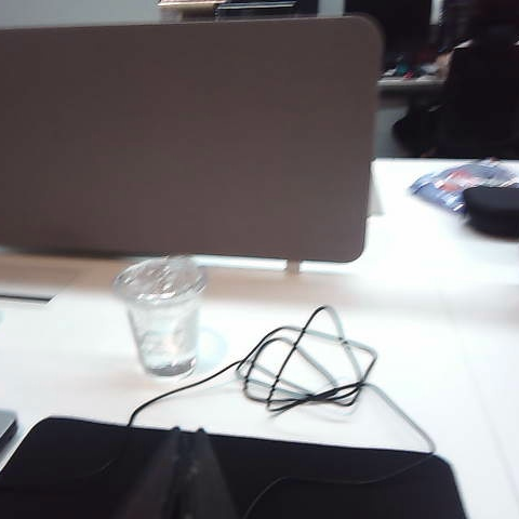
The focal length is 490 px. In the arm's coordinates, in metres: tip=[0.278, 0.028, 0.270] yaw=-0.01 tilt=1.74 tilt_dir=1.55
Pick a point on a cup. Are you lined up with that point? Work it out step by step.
Cup: pixel (162, 314)
Where the gripper would land if it went straight down: below the picture
Offset right in the picture ~ -0.069 m
Offset up in the picture ~ 0.334 m
Picture right, in the arm's axes = (cos(yaw), sin(yaw)) = (cos(-0.01), sin(-0.01)) = (1.000, -0.010)
Picture up, in the arm's axes = (-sin(yaw), cos(yaw)) = (0.010, 1.000)
Move = offset right * picture right + offset up * picture up = -0.069 * (1.000, -0.010) + 0.334 * (0.010, 1.000) = (-0.066, 0.335) m
Target = tip + move = (0.278, 0.028) + (-0.066, 0.335) = (0.212, 0.363) m
Distance to move = sqrt((-0.066)**2 + 0.335**2) = 0.341 m
Lined up (within 0.02 m)? 0.341 >= 0.02, so no
